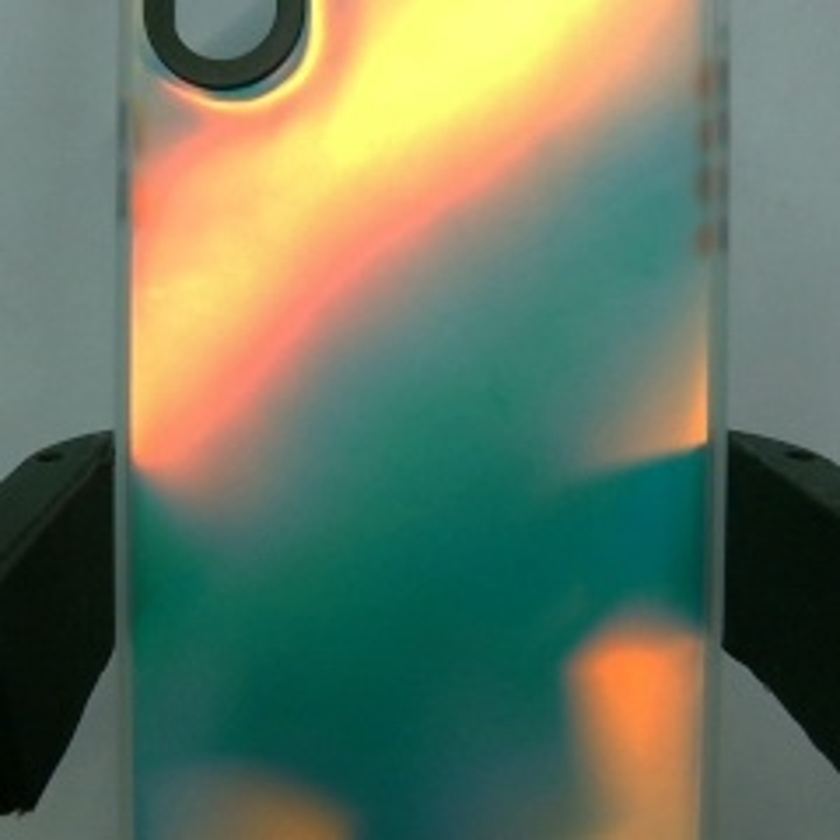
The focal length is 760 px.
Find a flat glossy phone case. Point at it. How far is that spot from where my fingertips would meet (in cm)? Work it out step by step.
Where the fingertips would meet: pixel (414, 471), depth ≈ 11.4 cm
Flat glossy phone case: pixel (421, 435), depth ≈ 7.9 cm
Forward = object depth - fingertip depth = 7.9 - 11.4 = -3.5 cm
Right of the fingertips ≈ -0.2 cm
Down from the fingertips ≈ -0.6 cm
Straight-line distance = sqrt(forward^2 + right^2 + down^2) = sqrt((-3.5)^2 + (-0.2)^2 + (-0.6)^2) = 3.6 cm
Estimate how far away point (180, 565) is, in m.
0.079
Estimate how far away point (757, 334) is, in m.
0.124
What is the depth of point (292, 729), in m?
0.079
